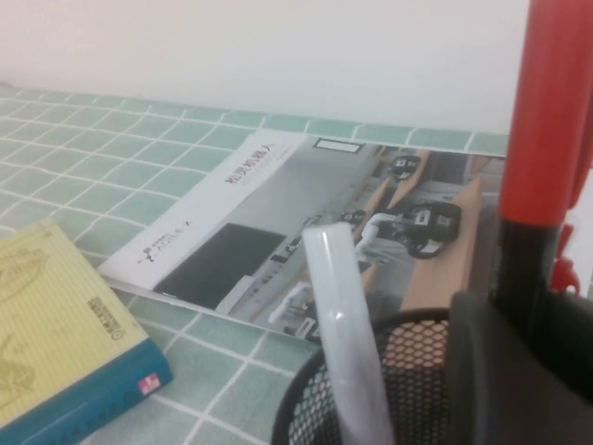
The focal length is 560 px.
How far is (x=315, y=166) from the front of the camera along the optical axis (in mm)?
479

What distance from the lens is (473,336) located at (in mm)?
90

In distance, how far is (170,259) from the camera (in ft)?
1.332

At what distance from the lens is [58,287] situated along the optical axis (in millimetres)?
372

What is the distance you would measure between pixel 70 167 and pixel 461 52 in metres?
0.382

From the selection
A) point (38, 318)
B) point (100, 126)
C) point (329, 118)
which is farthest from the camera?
point (100, 126)

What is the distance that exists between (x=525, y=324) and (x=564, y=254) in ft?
0.853

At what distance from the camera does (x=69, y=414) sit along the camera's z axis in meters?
0.287

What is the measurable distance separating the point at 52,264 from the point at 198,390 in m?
0.162

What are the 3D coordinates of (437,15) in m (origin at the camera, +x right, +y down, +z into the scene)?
(0.114, -0.164, 0.434)

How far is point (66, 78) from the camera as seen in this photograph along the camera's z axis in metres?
0.731

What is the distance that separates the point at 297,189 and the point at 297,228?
2.14 inches

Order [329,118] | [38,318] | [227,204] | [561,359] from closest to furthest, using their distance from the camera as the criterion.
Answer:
[561,359], [38,318], [227,204], [329,118]

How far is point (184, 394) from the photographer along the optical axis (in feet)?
0.992

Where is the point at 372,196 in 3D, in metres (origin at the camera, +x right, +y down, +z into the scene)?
(0.063, -0.025, 0.426)

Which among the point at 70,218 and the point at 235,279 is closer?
the point at 235,279

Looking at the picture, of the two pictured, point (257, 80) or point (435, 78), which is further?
point (257, 80)

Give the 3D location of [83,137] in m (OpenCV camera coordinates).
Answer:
(-0.227, -0.101, 0.623)

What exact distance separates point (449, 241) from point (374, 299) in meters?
0.072

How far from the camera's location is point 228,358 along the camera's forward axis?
318 mm

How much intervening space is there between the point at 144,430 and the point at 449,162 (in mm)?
300

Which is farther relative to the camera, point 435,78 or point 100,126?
point 100,126

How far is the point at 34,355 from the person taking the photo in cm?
32.0
